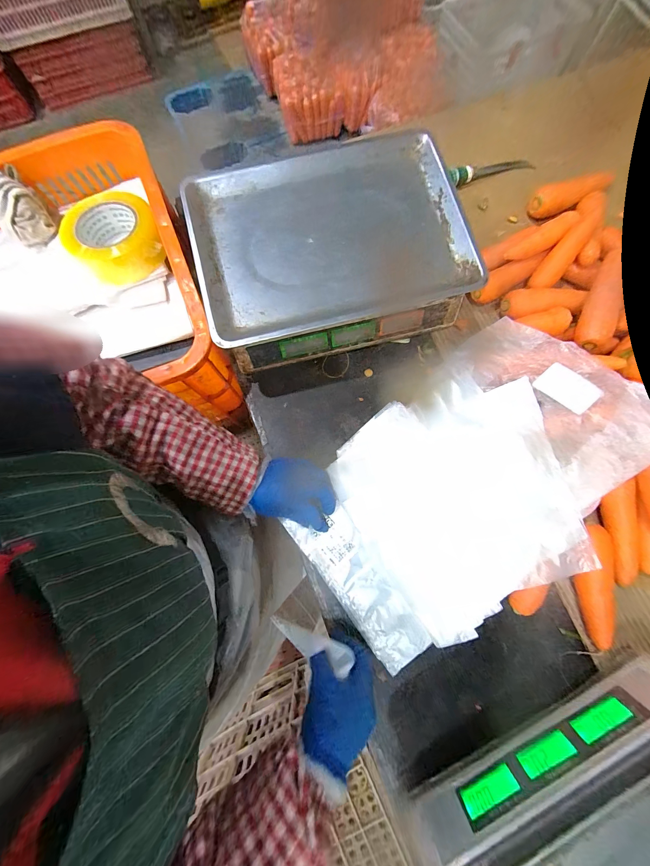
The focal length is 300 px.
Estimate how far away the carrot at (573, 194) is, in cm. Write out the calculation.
Edge pixels: (526, 212), (612, 174)
Physical size ~ 14.3 cm
Apparent size = sqrt((612 - 526)**2 + (212 - 174)**2) = 94 px
Depth = focal length * physical size / apparent size = 300 * 14.3 / 94 = 45.6 cm
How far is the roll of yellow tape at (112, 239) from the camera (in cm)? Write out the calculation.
Edge pixels: (58, 237), (161, 237)
Physical size ~ 14.6 cm
Apparent size = 161 - 58 = 103 px
Depth = focal length * physical size / apparent size = 300 * 14.6 / 103 = 42.5 cm
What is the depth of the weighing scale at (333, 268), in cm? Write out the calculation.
Edge pixels: (197, 281), (466, 218)
Physical size ~ 39.0 cm
Apparent size = sqrt((466 - 197)**2 + (281 - 218)**2) = 276 px
Depth = focal length * physical size / apparent size = 300 * 39.0 / 276 = 42.4 cm
